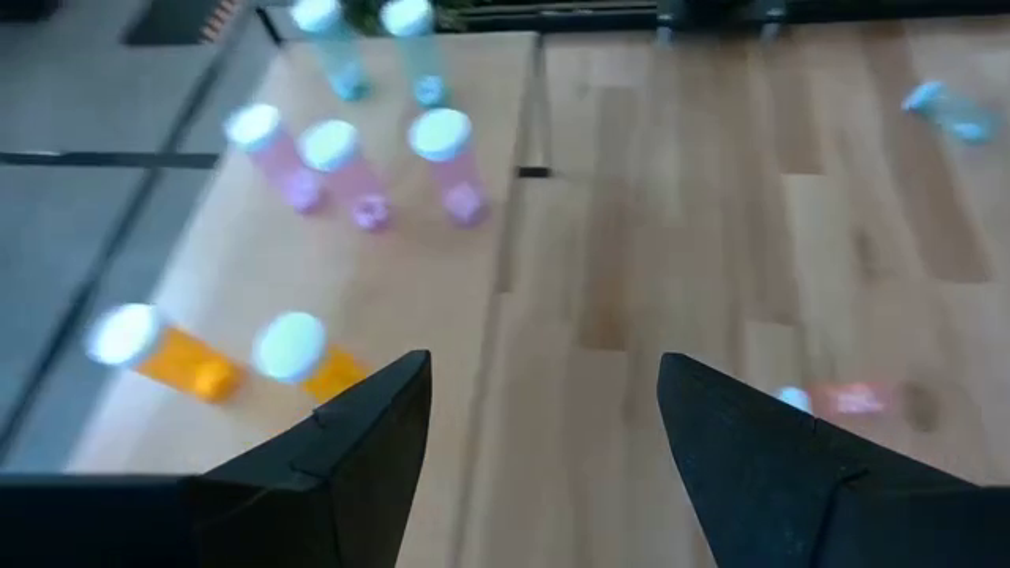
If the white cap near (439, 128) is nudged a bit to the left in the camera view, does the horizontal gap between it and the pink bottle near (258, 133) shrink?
Yes.

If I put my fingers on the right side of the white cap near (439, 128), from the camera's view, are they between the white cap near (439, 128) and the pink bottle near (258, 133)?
No.

